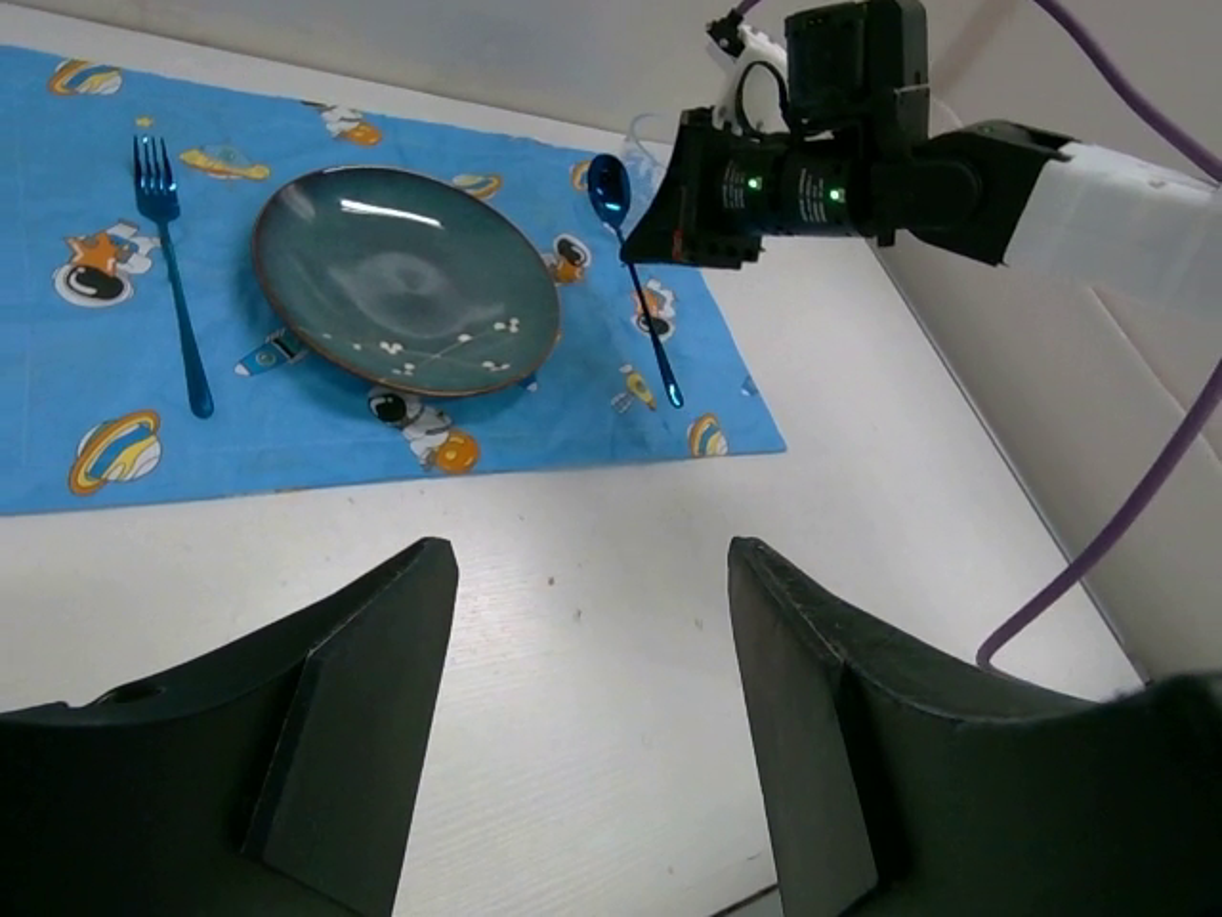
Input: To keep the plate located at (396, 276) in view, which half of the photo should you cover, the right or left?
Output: right
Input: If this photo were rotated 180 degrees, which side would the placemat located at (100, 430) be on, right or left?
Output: right
